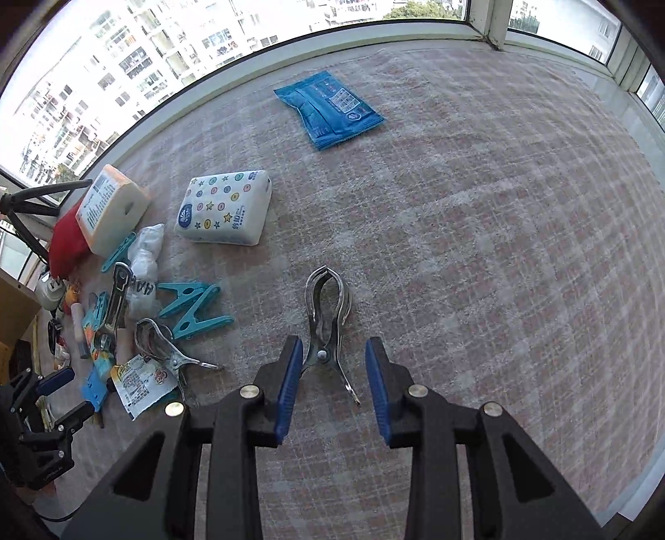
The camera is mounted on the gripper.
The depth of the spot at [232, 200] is 6.6 inches.
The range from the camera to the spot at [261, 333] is 6.7 inches.
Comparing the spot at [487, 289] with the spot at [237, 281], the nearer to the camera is the spot at [487, 289].
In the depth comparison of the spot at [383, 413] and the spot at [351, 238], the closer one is the spot at [383, 413].
